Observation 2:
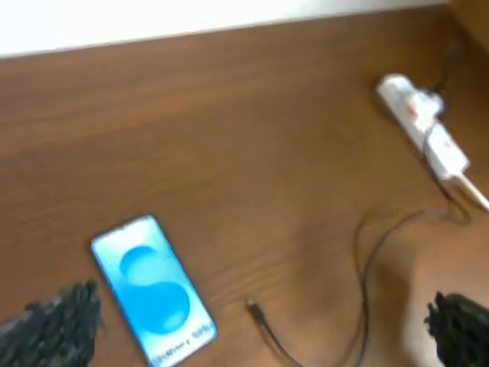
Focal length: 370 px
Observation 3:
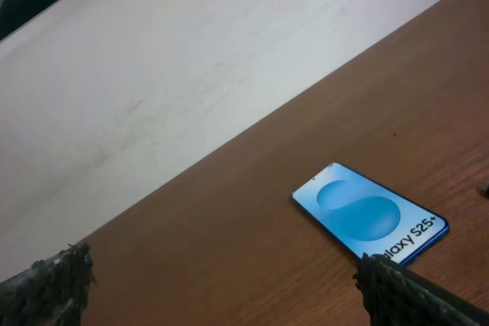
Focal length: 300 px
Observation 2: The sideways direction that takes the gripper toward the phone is left.
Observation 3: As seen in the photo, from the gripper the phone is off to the right.
